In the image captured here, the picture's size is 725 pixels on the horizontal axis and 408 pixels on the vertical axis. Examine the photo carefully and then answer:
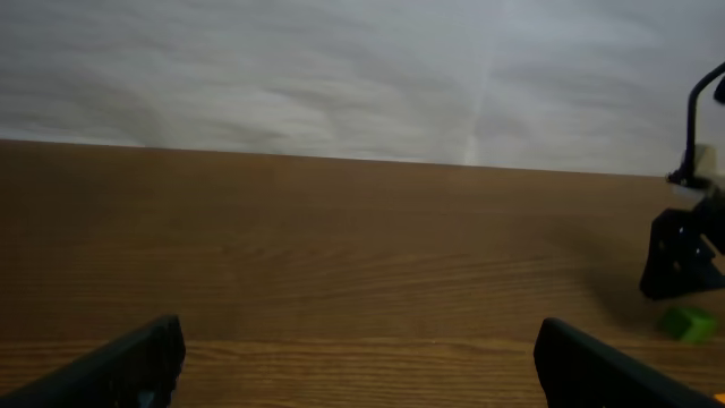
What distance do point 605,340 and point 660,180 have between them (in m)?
0.527

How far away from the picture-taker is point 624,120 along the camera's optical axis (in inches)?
25.43

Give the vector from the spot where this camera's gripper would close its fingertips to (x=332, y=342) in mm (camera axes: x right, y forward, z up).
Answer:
(-18, 208, -79)

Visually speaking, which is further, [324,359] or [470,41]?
[470,41]

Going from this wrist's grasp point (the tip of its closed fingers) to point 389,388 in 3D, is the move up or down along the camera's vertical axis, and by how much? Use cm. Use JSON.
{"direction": "down", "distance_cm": 10.1}

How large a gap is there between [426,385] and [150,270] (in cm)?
27.9

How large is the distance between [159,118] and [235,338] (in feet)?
1.443

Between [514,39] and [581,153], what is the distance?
0.849ft

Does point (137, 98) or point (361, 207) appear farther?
point (137, 98)

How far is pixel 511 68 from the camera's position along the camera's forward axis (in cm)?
58.8

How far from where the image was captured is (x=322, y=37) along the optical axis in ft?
1.795

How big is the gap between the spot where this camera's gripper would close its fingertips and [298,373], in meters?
0.207

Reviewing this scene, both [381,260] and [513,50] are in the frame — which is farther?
[513,50]

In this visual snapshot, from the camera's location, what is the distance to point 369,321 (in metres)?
0.328

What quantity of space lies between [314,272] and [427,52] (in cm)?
39.1

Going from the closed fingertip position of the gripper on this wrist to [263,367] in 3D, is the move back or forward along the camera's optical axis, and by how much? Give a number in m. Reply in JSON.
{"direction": "forward", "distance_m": 0.183}

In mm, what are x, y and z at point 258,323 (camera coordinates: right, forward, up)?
(-82, 315, -102)

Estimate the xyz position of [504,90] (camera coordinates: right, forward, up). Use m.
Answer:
(0.248, 0.604, 0.190)

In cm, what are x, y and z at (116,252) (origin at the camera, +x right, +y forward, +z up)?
(-24.8, 38.0, -4.9)

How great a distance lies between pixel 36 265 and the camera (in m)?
0.353

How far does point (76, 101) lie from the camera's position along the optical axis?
56.8cm

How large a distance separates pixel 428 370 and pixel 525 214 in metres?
0.320

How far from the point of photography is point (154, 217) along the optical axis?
440 millimetres

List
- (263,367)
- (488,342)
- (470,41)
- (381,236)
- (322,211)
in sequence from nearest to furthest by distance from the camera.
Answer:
(263,367)
(488,342)
(381,236)
(322,211)
(470,41)

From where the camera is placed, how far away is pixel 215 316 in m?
0.318

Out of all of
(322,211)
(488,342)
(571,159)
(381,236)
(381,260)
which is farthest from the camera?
(571,159)

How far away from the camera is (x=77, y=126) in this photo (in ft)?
1.929
